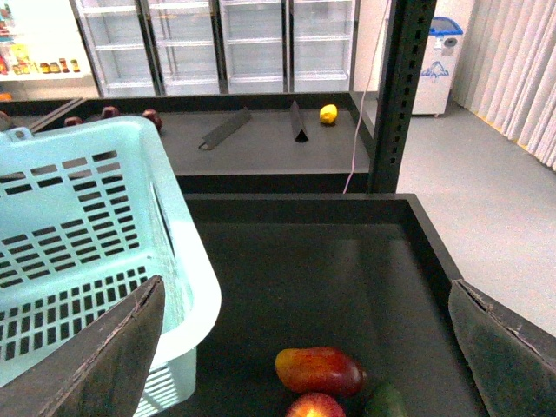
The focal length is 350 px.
Relative to the camera, the dark green fruit at (387, 402) sits at a depth of 42 centimeters.
The camera's distance to pixel (332, 372) comes out to 46 centimeters.
The depth of the dark post at (400, 95) is 69 centimeters.
